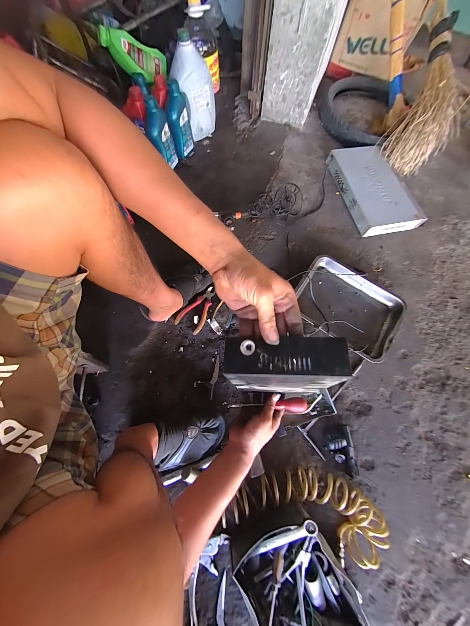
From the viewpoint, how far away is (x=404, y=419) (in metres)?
0.634

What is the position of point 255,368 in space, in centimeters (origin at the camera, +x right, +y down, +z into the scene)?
(2.6, 7.3, 27.0)

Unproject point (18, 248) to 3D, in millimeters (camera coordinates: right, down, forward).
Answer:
(-215, -64, 206)

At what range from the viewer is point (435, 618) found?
49.7 cm

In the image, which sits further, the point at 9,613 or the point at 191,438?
the point at 191,438

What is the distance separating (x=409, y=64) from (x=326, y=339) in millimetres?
2112

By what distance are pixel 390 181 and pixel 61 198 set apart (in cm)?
115.2

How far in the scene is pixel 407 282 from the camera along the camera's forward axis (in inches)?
31.02

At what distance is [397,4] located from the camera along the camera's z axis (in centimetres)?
74.3

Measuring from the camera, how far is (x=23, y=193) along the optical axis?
181 mm

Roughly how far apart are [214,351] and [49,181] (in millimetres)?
568

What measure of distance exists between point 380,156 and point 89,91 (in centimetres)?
112.6

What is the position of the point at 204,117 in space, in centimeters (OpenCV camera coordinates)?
(-14.0, -89.9, 95.1)

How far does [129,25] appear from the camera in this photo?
80.0 cm

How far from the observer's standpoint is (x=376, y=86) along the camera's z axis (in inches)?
41.83

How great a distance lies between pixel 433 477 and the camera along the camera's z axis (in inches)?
23.10

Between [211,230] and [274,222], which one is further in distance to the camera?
[274,222]

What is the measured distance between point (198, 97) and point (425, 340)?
1.303m

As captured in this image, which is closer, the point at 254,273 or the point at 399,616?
the point at 254,273

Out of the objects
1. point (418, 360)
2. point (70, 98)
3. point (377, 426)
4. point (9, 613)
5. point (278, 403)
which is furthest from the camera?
point (418, 360)

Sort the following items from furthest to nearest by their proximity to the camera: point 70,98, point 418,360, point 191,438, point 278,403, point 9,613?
point 418,360
point 191,438
point 278,403
point 70,98
point 9,613

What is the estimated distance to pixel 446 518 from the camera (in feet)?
1.817

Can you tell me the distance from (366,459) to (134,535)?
0.679m
